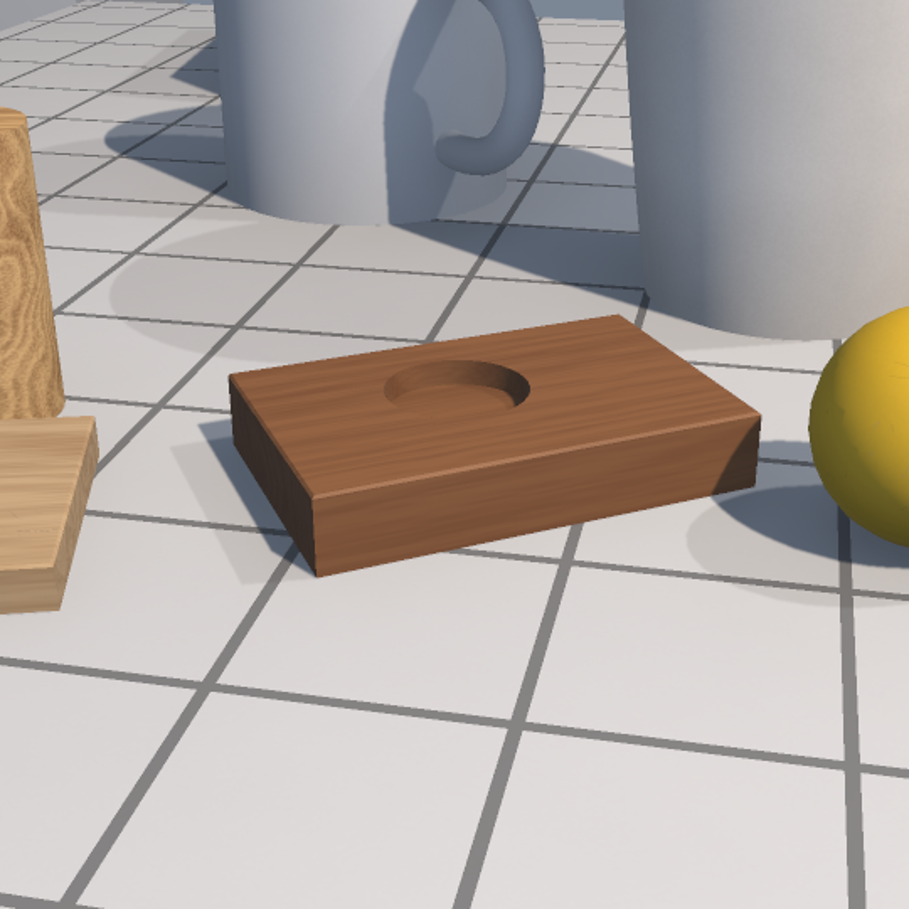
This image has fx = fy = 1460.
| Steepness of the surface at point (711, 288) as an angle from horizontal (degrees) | 82 degrees |
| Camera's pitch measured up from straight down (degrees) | 64 degrees |
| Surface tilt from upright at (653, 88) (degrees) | 6 degrees |
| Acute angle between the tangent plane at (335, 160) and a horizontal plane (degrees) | 90 degrees |
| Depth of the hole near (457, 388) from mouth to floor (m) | 0.005m |
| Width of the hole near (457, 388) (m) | 0.026m |
